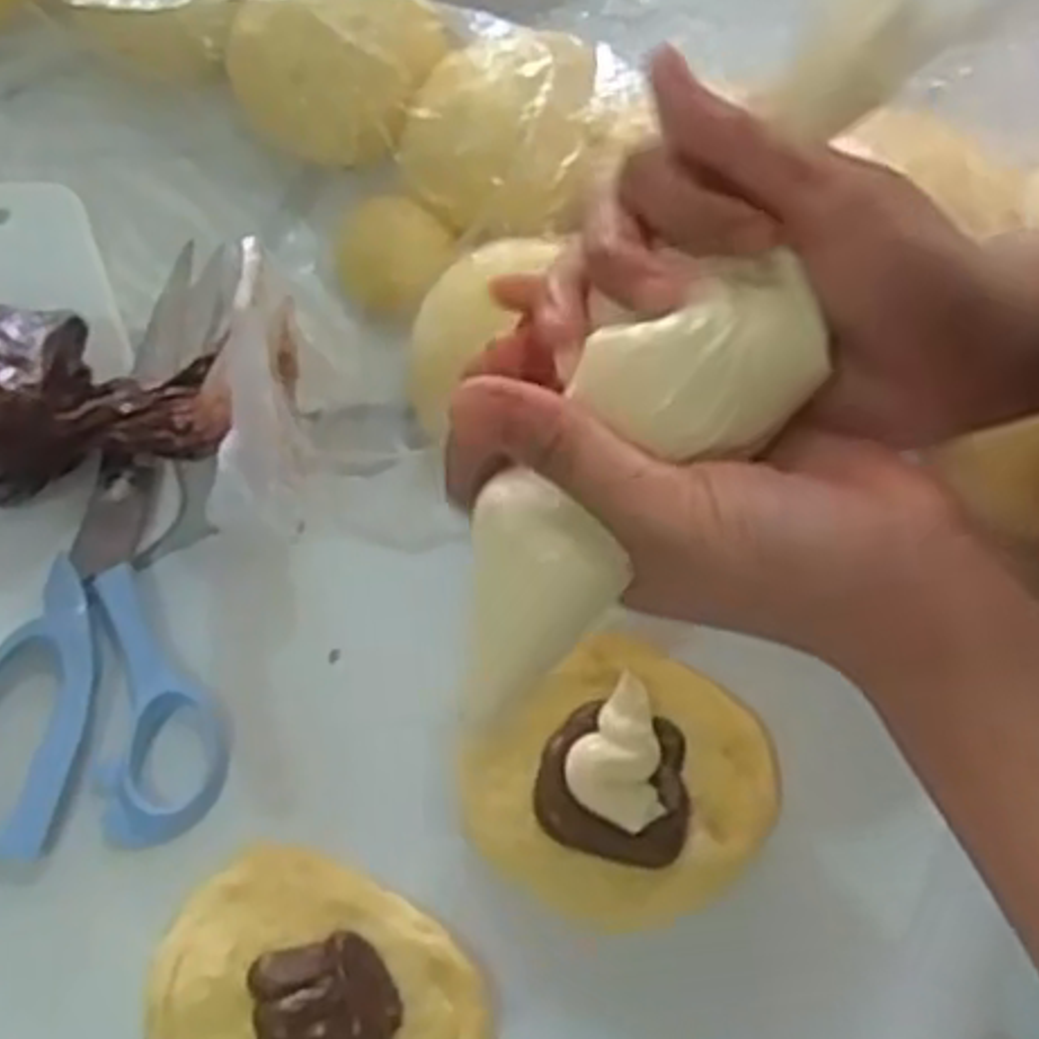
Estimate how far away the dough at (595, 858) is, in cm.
40.3
